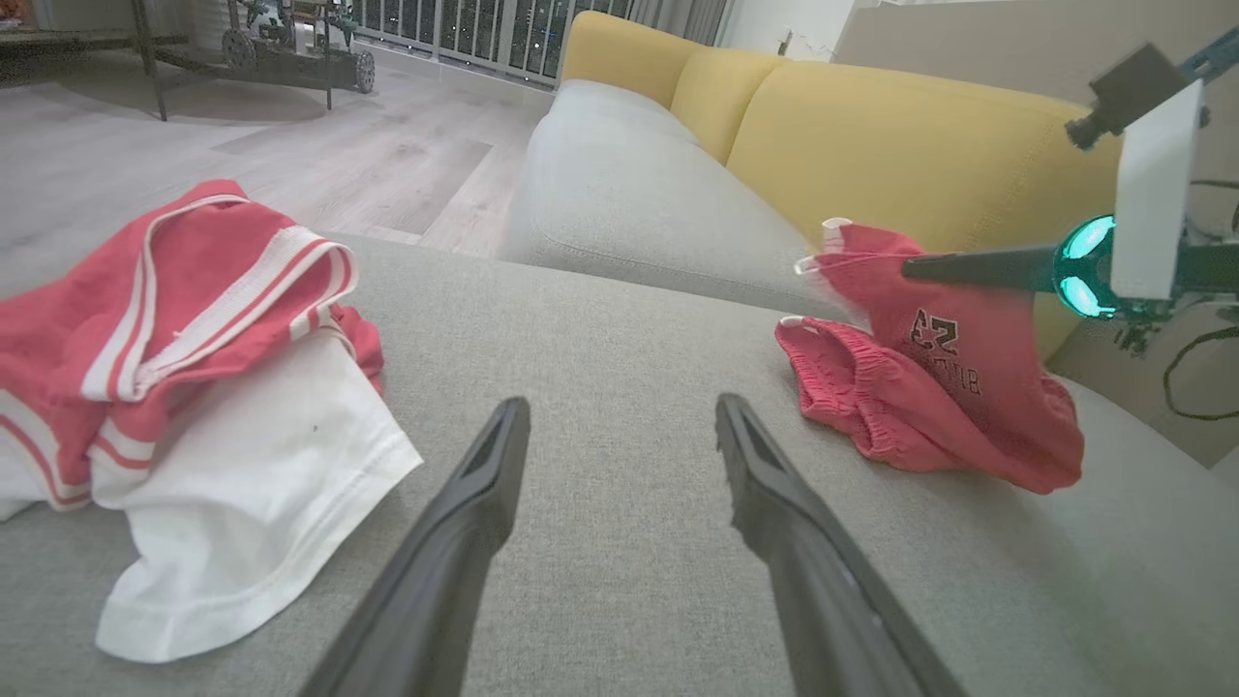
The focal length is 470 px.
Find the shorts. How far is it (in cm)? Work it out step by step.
Position in the image: (929, 406)
Edges: (905, 469), (967, 285)
Apparent size = sqrt((967 - 905)^2 + (469 - 285)^2) = 194 px
Real size: about 12.1 cm
Depth = focal length * real size / apparent size = 470 * 12.1 / 194 = 29.3 cm
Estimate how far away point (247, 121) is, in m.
1.69
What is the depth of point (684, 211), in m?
0.76
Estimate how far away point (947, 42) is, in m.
1.16
